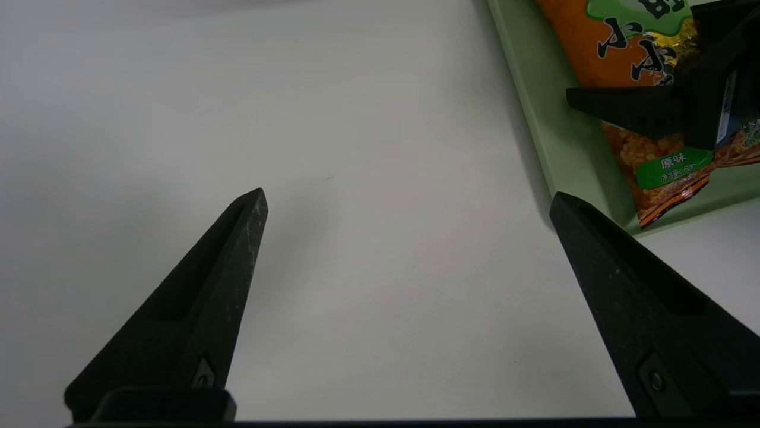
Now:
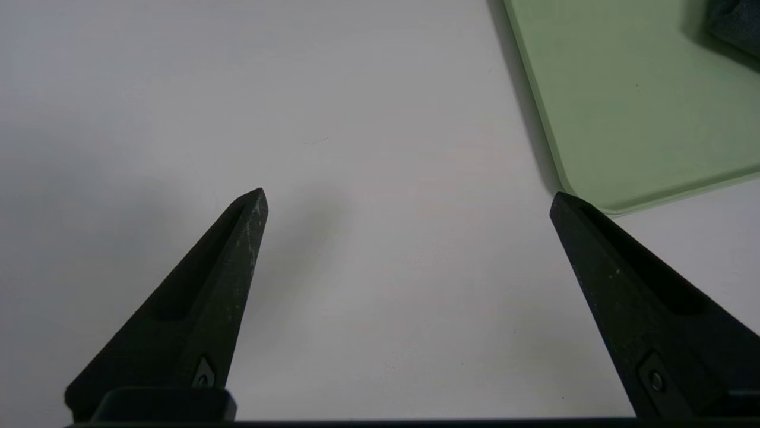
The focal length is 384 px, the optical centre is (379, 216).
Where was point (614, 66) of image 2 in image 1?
hidden
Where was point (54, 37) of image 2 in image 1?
[68, 86]
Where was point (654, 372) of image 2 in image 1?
on the gripper
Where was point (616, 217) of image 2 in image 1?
hidden
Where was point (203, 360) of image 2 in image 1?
on the gripper
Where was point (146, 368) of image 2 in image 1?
on the gripper
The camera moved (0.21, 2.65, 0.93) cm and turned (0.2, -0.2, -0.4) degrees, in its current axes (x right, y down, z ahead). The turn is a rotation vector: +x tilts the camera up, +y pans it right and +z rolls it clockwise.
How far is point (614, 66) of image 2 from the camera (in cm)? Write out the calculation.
In image 1: hidden, so can't triangulate
Depth by eye ≈ 27.8 cm
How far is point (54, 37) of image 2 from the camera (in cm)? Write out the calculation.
In image 1: (68, 86)
Lens distortion: small
With the camera's turn undone = (68, 86) rotated by (-0.2, 0.2, 0.4) degrees = (71, 86)
Parallax in y = 86 - 37 = 49 px
Pixels from centre = 86 - 216 = -130 px
Depth = (focal length * move down - pixels from centre * move ahead) / parallax = (384 * 2.65 - (-130) * 0.93) / 49 = (1017.6 - (-120.9)) / 49 = 1138.5 / 49 = 23.2 cm
